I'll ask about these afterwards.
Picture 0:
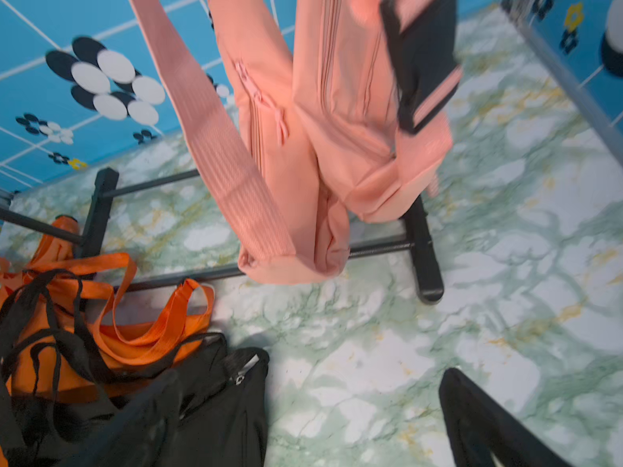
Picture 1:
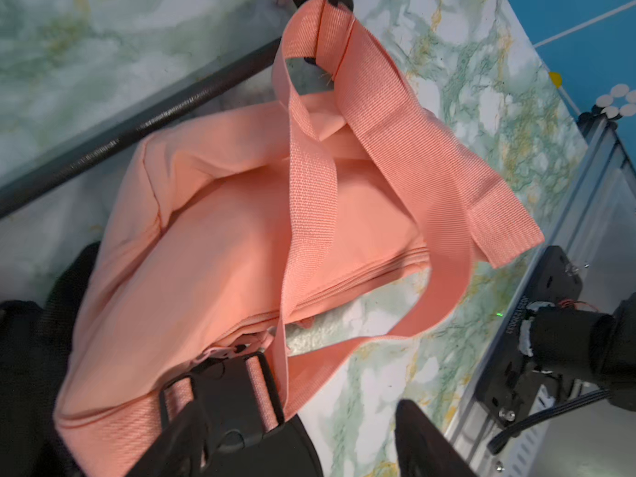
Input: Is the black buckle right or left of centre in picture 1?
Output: left
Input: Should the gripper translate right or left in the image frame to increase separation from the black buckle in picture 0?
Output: left
